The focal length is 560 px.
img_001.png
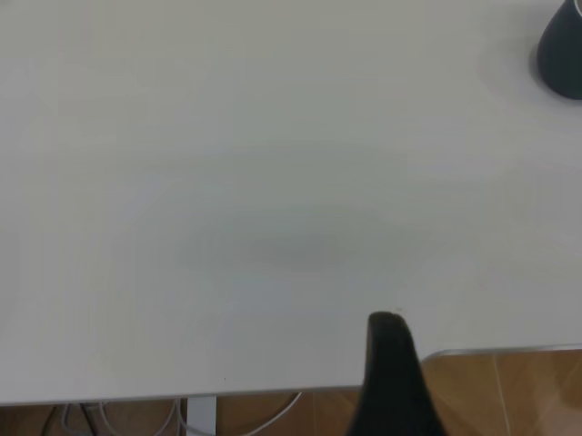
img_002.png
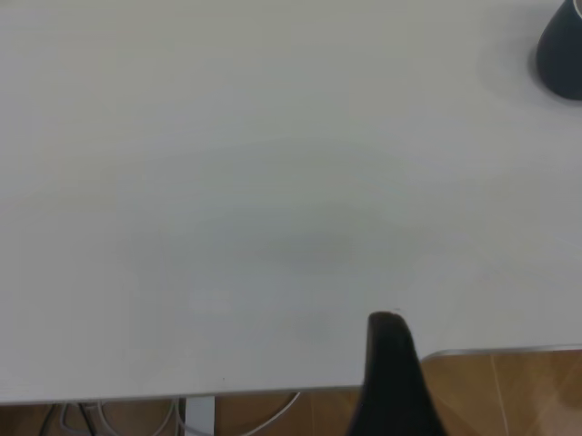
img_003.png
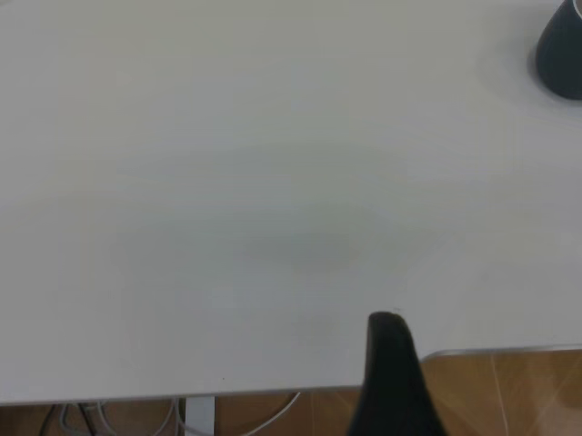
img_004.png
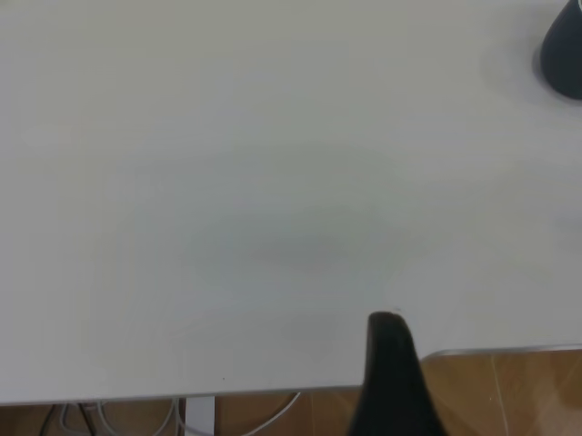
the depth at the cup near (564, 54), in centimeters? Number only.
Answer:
51.3
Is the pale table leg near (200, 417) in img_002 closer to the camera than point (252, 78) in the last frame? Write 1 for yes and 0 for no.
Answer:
0
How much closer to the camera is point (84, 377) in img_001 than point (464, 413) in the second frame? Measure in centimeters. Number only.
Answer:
77.5
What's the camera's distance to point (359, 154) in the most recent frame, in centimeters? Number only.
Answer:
53.2
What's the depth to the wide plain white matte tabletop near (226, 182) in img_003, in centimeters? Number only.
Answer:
52.1
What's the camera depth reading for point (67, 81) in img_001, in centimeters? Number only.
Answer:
56.9
